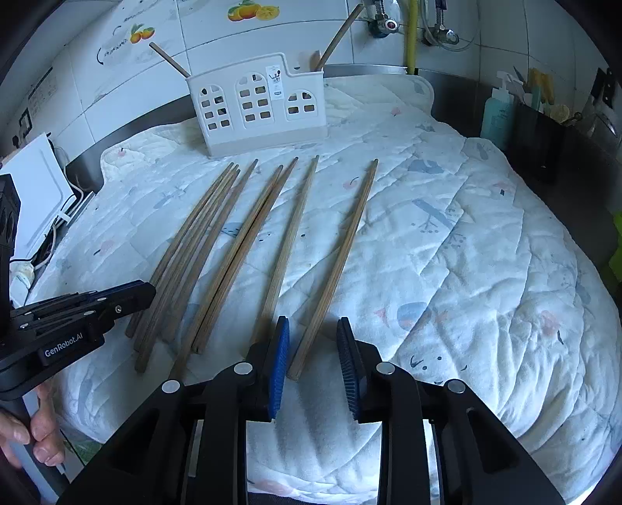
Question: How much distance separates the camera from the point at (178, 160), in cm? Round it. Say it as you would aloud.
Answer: thirty-six centimetres

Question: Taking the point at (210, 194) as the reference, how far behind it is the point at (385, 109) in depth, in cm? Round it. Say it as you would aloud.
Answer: fifteen centimetres

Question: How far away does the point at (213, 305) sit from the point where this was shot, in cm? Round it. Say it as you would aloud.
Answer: fourteen centimetres

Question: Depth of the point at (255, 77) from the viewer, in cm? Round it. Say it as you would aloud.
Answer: twenty-four centimetres

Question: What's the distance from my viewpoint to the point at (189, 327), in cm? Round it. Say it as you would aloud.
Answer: thirteen centimetres

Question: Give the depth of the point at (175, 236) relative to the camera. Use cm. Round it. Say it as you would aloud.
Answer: twenty centimetres

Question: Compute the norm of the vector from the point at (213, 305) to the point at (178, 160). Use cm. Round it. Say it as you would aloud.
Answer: thirty-five centimetres

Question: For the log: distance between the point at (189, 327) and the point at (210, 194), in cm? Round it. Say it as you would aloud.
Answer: sixteen centimetres

